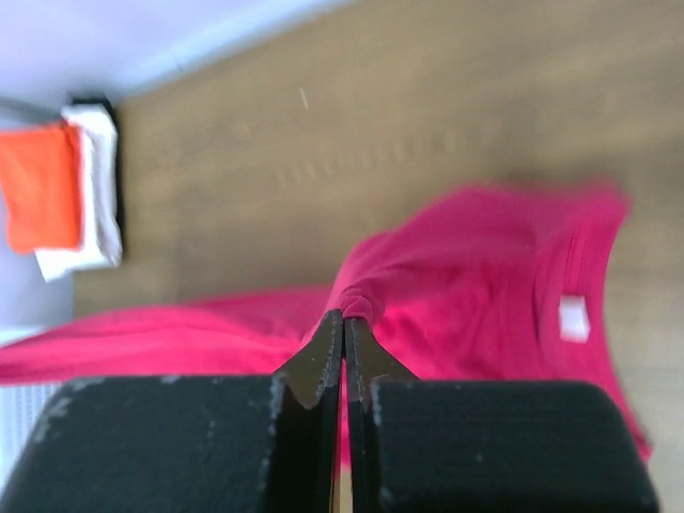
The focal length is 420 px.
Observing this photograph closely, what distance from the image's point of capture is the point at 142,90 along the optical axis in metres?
0.668

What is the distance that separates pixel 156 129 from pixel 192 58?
0.413 ft

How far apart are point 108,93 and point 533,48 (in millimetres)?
696

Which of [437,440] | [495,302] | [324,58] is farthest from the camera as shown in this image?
[324,58]

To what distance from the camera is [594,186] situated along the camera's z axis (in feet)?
1.113

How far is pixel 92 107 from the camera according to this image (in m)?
0.651

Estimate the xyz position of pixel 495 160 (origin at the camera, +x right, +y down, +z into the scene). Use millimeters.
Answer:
(127, -81, 376)

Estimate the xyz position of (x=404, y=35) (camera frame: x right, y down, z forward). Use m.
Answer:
(0.051, -0.221, 0.428)

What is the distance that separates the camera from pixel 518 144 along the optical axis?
1.195 feet

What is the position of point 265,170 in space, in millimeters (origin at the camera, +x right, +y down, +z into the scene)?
(-112, -101, 526)

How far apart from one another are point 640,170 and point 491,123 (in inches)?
4.89

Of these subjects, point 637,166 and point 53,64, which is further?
point 53,64

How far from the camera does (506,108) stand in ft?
1.211

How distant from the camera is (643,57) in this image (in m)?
0.321

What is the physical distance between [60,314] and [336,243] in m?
0.639

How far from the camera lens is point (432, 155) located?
40.5cm

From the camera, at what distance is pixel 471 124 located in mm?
384

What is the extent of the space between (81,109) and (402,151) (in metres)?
0.544

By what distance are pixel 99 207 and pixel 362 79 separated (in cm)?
45.8

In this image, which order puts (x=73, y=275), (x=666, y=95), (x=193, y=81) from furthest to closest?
(x=73, y=275) → (x=193, y=81) → (x=666, y=95)

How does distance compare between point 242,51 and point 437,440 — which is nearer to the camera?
point 437,440

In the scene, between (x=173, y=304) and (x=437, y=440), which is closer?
(x=437, y=440)

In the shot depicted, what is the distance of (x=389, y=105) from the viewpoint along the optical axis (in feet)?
1.412
